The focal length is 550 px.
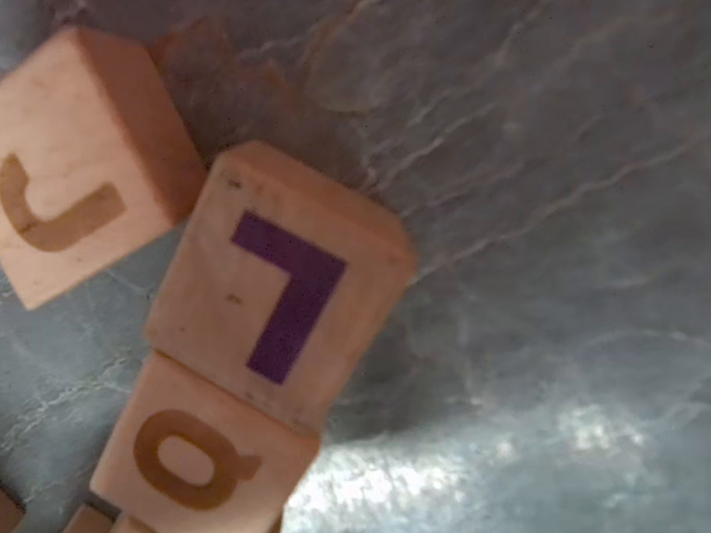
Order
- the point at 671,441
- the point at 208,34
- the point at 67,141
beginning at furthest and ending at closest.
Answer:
the point at 671,441 > the point at 208,34 > the point at 67,141

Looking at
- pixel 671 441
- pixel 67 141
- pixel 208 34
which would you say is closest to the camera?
pixel 67 141

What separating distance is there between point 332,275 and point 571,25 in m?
0.053

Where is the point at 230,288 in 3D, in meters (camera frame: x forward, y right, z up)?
(0.078, -0.018, -0.003)

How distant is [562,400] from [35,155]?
9.9cm

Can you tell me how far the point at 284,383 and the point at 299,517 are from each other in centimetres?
5.4

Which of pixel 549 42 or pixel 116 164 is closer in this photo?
pixel 116 164

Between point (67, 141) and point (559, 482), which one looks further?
point (559, 482)

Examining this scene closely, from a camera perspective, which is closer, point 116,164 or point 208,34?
point 116,164

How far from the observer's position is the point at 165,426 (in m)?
0.083

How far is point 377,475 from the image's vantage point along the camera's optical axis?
0.119 metres

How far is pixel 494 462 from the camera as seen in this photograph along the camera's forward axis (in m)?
0.118

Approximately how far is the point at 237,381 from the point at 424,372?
0.143 feet

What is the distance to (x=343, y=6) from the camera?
3.83 inches

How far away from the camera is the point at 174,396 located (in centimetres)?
8.2

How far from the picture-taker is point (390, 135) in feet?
0.337

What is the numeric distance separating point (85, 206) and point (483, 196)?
0.066m

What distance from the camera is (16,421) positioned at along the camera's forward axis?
0.377 feet

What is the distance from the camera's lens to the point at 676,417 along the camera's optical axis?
116 mm

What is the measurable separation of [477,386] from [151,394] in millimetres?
62

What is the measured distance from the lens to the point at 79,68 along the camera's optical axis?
7.0cm

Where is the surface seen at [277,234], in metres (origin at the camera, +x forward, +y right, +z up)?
(0.076, -0.011, 0.004)

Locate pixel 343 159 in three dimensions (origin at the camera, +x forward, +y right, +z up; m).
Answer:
(0.103, -0.003, 0.017)
